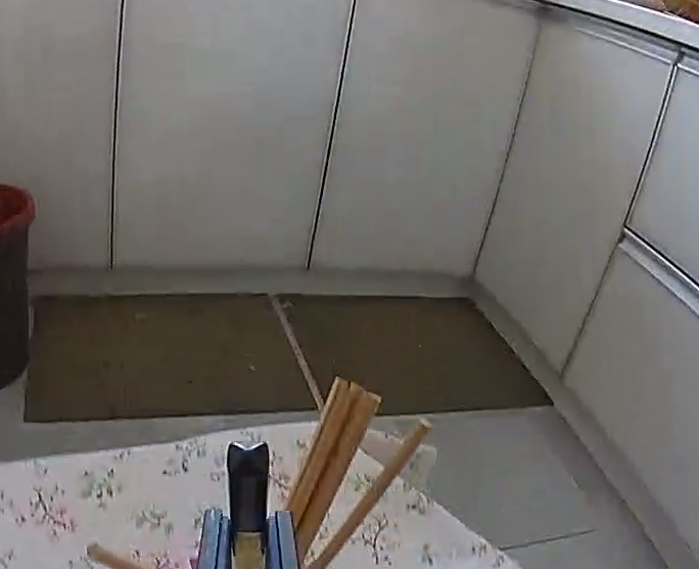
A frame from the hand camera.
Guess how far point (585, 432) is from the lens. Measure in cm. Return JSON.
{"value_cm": 114.1}

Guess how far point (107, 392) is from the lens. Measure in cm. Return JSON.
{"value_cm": 99.4}

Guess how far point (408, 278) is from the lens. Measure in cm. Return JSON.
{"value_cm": 144.8}

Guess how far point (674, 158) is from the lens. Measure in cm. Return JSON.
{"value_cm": 90.8}

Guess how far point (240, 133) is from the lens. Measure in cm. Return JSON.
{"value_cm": 113.8}

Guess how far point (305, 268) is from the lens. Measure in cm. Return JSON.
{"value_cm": 133.9}

